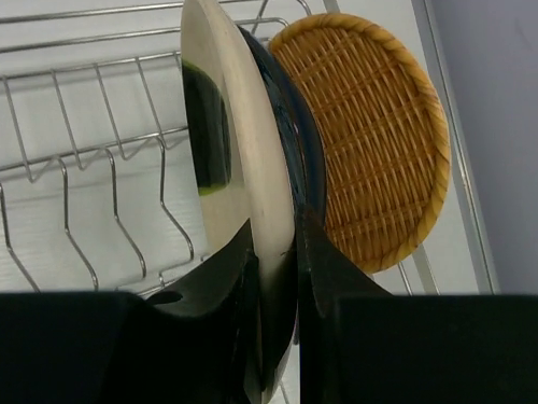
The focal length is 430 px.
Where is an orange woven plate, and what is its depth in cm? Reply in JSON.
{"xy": [370, 97], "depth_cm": 27.1}
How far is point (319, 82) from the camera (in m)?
0.298
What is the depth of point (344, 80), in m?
0.283
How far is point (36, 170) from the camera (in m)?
0.303
